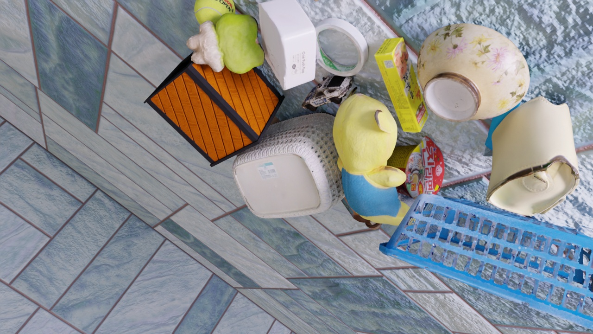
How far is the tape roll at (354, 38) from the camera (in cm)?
64.7
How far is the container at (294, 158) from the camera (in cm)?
83.0
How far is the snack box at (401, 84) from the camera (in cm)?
62.5
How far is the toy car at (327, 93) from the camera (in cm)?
71.6
